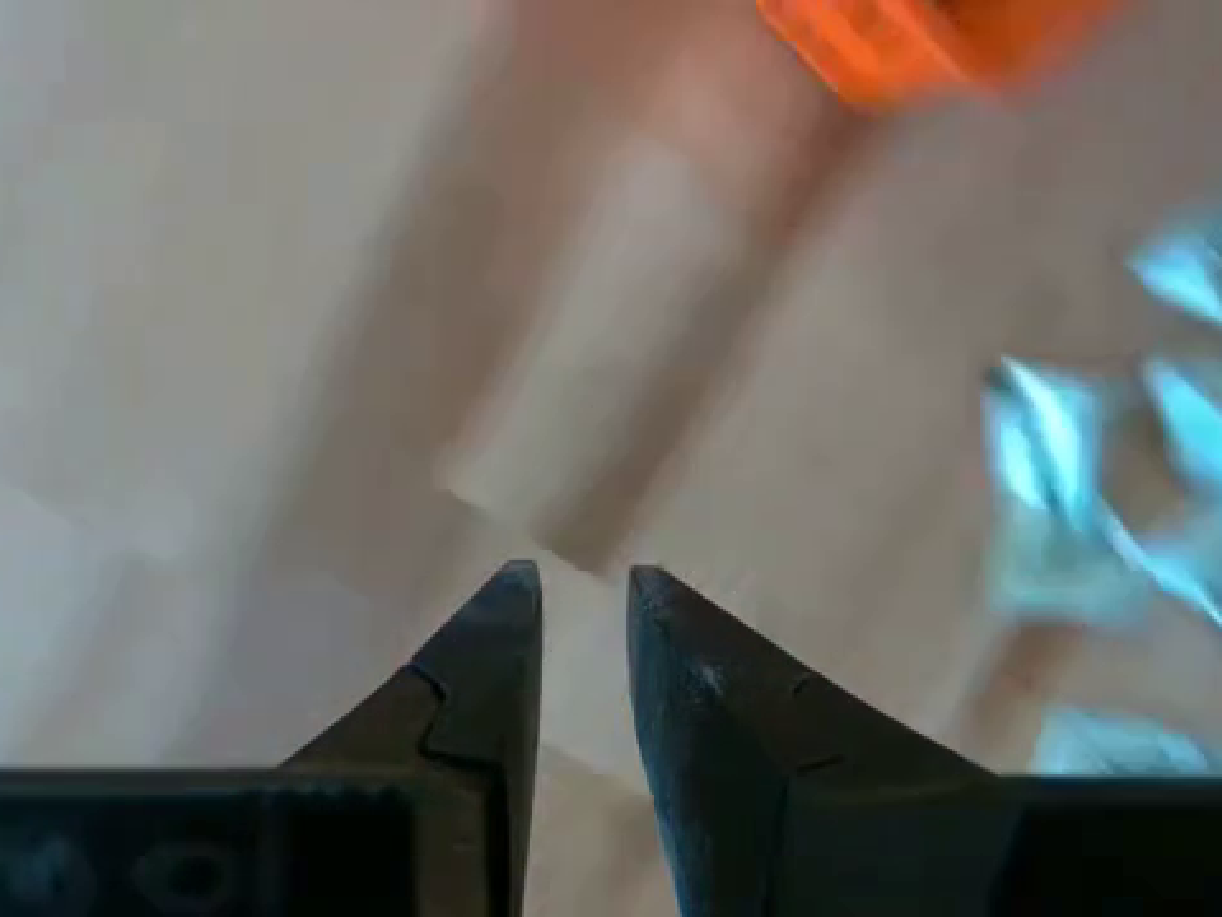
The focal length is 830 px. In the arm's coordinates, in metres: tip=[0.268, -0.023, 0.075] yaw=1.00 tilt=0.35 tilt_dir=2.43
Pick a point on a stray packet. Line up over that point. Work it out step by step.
Stray packet: pixel (1090, 742)
Going straight down, the gripper lands at: (545, 547)
Gap right in the image ~ 0.131 m
Gap up in the image ~ -0.047 m
Image right, in the arm's axes = (cos(yaw), sin(yaw)) = (cos(1.00), sin(1.00)) = (0.540, 0.841)
Image up, in the arm's axes = (-sin(yaw), cos(yaw)) = (-0.841, 0.540)
Move = gap right * image right + gap up * image up = 0.131 * (0.540, 0.841) + (-0.047) * (-0.841, 0.540) = (0.110, 0.085) m
New position = tip + move = (0.268, -0.023) + (0.110, 0.085) = (0.378, 0.062) m
Length of the move = sqrt(0.110**2 + 0.085**2) = 0.139 m
Already lined up (within 0.02 m)? 0.139 >= 0.02, so no
